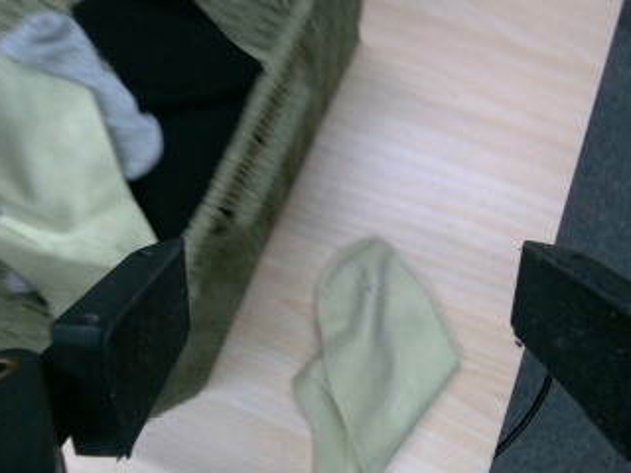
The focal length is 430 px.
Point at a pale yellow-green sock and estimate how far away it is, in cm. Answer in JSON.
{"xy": [375, 379], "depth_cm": 25.4}
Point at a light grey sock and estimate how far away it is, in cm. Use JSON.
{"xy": [48, 44], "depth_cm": 27.8}
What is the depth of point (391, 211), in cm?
27.3
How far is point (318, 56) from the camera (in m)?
0.21
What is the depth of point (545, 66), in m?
0.29
